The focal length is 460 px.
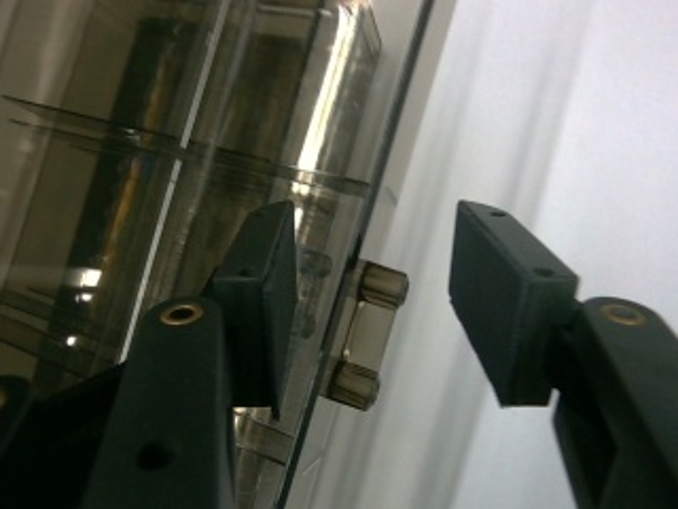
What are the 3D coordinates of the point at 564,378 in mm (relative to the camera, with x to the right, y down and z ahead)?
(37, 21, 75)

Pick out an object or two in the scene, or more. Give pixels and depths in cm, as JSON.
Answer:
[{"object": "small drawer knob", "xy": [367, 336], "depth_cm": 11.4}]

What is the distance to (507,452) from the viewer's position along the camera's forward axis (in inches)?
7.12

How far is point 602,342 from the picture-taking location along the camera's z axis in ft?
0.216

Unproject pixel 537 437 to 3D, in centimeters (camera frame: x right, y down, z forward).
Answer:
(7.8, 7.2, 17.9)

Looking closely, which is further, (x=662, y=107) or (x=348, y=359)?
(x=662, y=107)

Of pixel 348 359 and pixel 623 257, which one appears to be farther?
pixel 623 257

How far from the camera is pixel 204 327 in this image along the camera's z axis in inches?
2.88

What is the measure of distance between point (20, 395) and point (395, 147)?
0.173 metres

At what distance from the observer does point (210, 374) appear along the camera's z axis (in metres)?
0.063

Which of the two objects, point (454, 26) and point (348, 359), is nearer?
point (348, 359)

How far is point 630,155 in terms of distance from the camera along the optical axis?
0.180 m

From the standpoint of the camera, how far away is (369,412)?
0.197 metres

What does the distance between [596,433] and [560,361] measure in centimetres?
1.3

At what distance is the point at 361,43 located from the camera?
190 millimetres

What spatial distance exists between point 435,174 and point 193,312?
0.146 meters

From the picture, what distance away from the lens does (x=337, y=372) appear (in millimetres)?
113

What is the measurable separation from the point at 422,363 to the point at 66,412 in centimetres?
14.9
